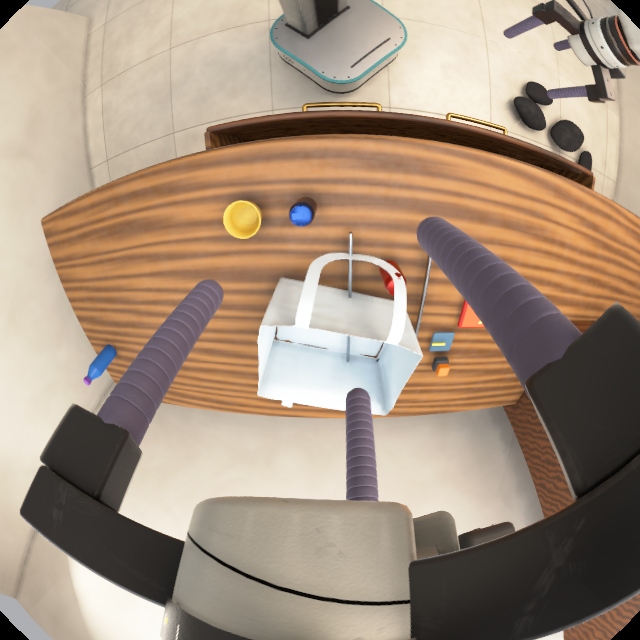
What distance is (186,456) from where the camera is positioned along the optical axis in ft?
3.682

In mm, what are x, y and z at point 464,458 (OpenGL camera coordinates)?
(733, -702, -1051)

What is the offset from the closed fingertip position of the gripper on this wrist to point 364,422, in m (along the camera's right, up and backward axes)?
(0.020, -0.065, -0.004)

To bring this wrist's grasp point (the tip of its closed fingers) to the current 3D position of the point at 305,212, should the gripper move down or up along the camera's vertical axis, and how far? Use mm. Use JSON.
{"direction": "up", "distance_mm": 205}

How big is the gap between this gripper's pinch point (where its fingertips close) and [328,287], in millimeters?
545

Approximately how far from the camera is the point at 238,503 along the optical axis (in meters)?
0.036

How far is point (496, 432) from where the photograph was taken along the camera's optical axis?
1135 millimetres

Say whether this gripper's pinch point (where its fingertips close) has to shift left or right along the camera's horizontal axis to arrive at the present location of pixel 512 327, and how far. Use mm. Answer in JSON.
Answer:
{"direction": "right", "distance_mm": 33}

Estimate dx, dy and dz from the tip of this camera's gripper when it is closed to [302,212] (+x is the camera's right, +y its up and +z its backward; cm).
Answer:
(-4.0, 20.5, -33.5)

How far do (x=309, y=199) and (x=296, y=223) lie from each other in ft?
0.258

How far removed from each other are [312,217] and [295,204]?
43mm

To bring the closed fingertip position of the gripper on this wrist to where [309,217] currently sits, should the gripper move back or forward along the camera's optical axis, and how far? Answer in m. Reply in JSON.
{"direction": "forward", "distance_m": 0.341}

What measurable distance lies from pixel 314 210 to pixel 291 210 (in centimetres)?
5.0

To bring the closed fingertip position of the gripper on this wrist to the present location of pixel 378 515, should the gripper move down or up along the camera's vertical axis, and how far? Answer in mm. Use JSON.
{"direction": "down", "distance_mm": 35}

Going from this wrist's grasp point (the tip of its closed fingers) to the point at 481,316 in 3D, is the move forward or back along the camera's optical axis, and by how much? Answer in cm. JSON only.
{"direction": "back", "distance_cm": 8.5}

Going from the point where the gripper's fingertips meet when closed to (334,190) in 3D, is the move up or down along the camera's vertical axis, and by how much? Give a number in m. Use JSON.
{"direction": "up", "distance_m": 0.291}

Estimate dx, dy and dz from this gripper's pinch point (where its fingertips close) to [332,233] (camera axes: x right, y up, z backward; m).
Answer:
(0.024, 0.204, -0.463)

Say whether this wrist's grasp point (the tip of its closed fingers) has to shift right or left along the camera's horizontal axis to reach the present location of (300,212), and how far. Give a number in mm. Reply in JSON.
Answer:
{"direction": "left", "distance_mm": 44}

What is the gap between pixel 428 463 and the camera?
3.496 feet

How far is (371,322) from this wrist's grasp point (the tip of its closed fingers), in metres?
0.477
